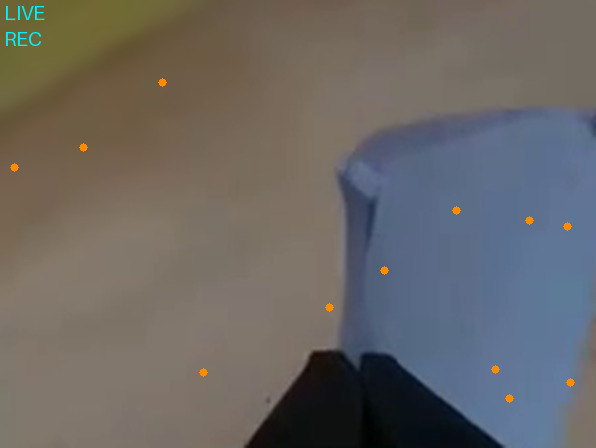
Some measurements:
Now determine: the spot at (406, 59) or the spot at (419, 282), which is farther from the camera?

spot at (406, 59)

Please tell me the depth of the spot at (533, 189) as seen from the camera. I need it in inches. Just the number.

5

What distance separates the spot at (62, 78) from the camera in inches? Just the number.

10

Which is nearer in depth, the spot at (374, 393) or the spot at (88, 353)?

spot at (374, 393)

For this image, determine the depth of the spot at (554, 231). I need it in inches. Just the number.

6

